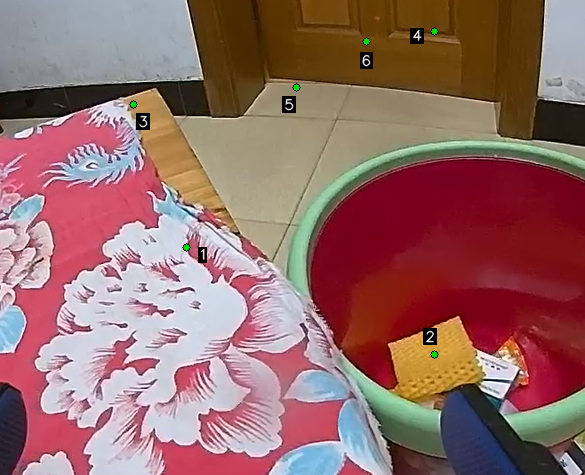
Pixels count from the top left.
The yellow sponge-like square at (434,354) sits 469 mm from the camera.
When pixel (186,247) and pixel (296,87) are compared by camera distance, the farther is pixel (296,87).
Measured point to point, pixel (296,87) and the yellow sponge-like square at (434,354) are 1400 mm apart.
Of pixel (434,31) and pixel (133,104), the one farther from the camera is pixel (434,31).
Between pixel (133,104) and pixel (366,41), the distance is 1253 mm.
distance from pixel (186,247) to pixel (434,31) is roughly 1417 mm
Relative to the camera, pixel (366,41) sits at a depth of 1577 mm.
